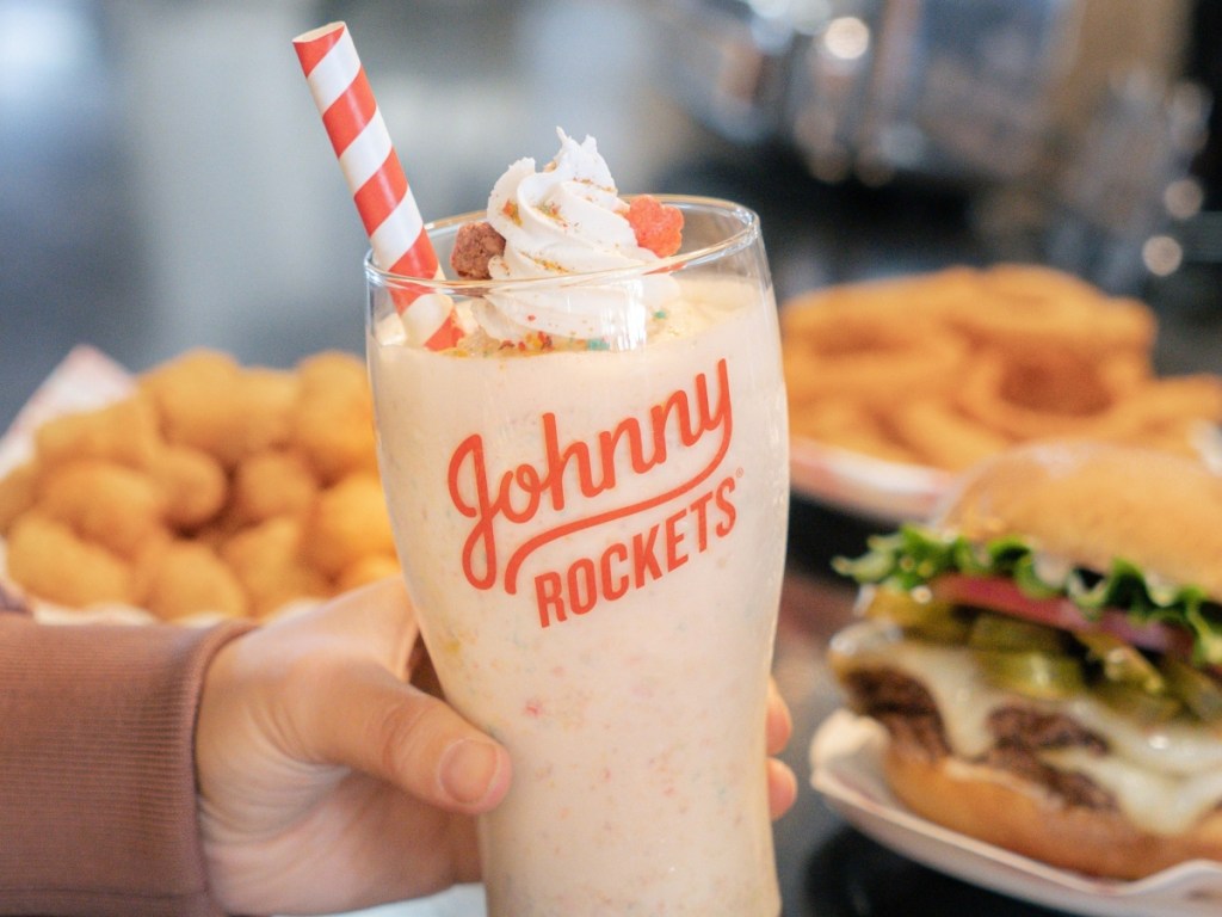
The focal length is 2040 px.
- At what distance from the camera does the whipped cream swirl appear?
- 15.7 inches
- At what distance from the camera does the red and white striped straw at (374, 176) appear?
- 15.8 inches
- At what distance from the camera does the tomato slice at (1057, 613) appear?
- 22.2 inches
